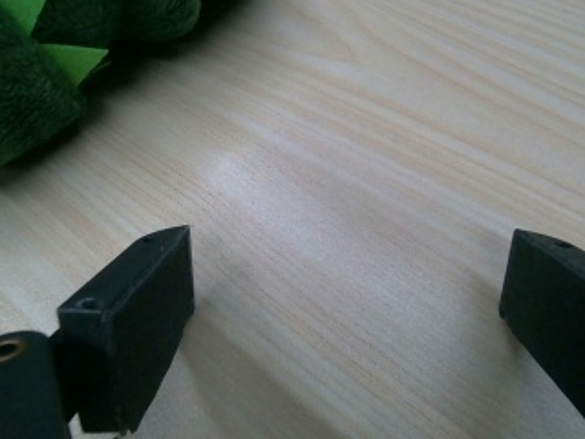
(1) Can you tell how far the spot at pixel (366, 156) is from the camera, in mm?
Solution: 126
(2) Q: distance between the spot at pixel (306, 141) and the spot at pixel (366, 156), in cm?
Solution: 2.0
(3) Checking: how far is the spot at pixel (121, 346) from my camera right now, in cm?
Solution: 6.1
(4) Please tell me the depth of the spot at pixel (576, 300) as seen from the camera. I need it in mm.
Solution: 65
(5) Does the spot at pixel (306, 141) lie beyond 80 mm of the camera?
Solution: yes
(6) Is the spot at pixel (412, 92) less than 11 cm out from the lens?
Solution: no
